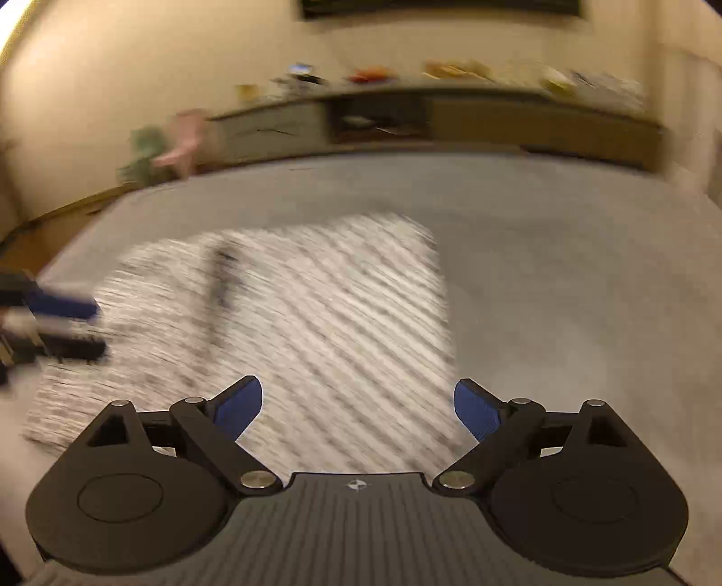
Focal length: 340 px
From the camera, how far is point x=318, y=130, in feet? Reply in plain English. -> Close to 4.6 feet.
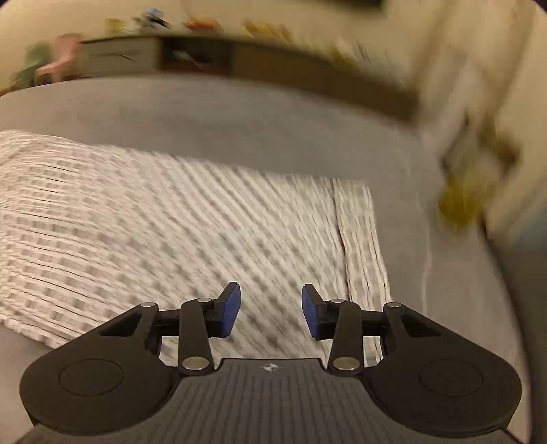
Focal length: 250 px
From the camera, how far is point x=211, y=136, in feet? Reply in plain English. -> Close to 0.9 feet.
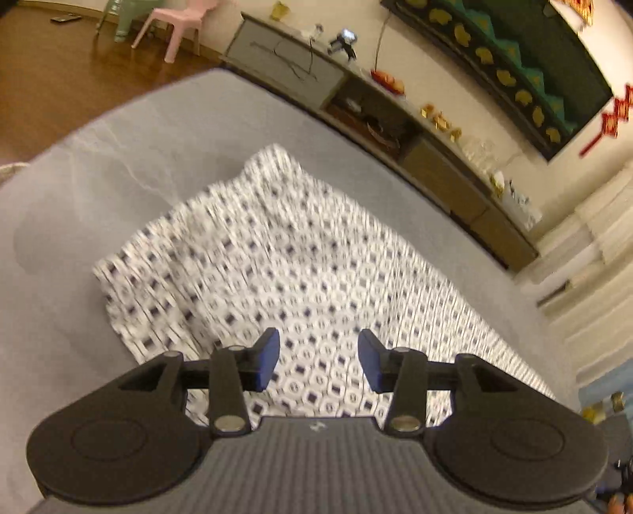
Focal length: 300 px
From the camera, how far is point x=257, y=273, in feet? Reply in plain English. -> Close to 0.7 feet.
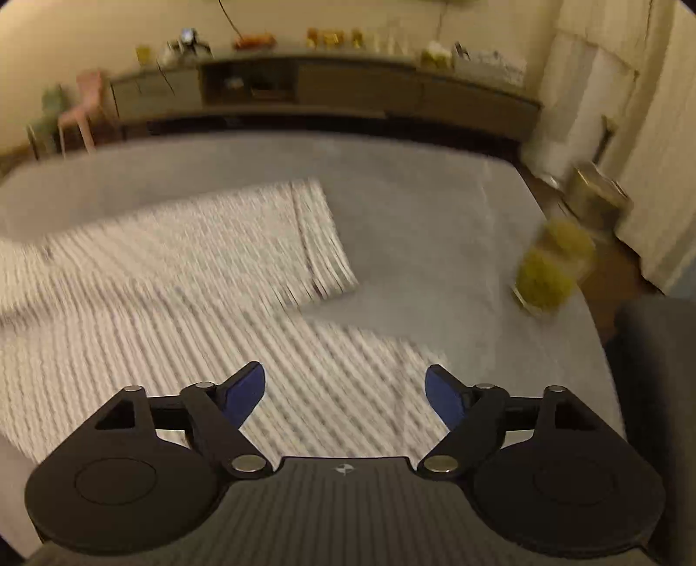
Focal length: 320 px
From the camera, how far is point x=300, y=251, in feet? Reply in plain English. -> Close to 1.2 feet.
